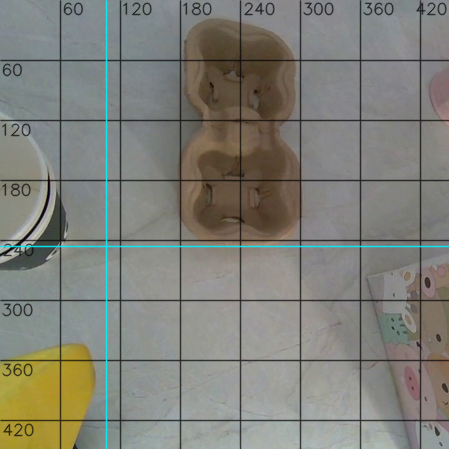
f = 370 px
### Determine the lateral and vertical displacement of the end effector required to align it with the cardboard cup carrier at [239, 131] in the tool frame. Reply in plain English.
3.0 cm to the left and 0.7 cm up.

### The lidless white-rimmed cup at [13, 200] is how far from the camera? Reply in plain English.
Approximately 28.2 cm.

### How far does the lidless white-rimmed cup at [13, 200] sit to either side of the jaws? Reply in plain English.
Best guess: 20.3 cm to the left.

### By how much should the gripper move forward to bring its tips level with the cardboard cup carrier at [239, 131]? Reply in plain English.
25.2 cm along the approach axis.

